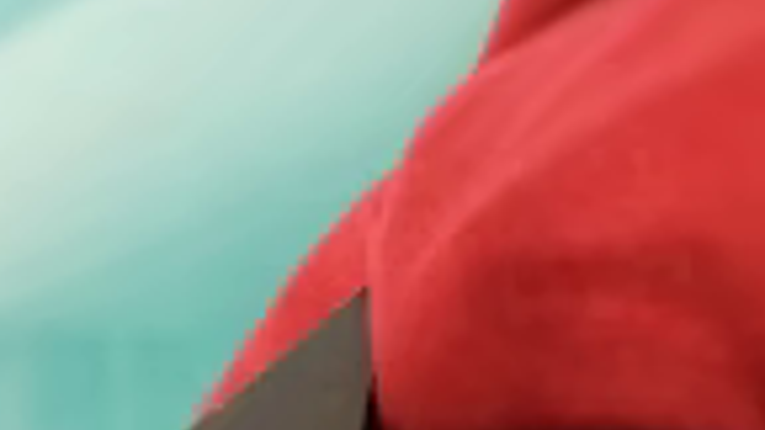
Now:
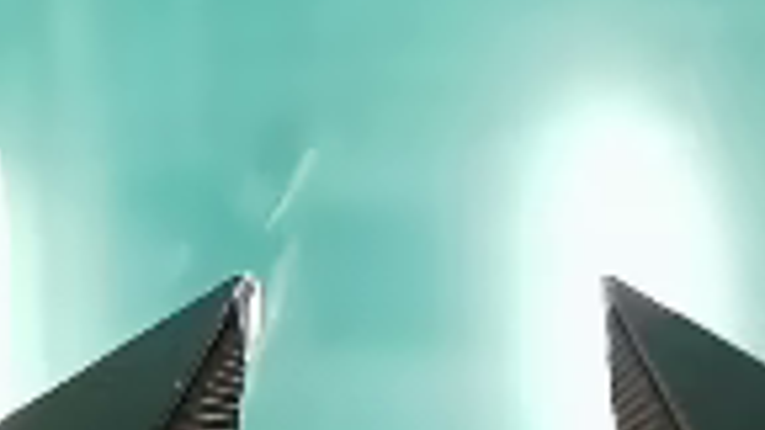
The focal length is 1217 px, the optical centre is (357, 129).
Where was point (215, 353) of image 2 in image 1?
on the gripper
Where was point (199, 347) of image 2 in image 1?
on the gripper
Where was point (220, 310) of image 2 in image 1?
on the gripper
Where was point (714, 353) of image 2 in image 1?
on the gripper
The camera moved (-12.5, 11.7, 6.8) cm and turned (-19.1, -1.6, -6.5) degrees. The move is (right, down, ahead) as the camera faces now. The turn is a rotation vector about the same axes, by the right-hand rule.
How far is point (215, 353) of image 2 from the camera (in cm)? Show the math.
Match in image 1: it moves with the camera, so can't triangulate
Depth by eye ≈ 14.4 cm
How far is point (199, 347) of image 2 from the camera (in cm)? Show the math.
Match in image 1: it moves with the camera, so can't triangulate
Depth by eye ≈ 14.1 cm
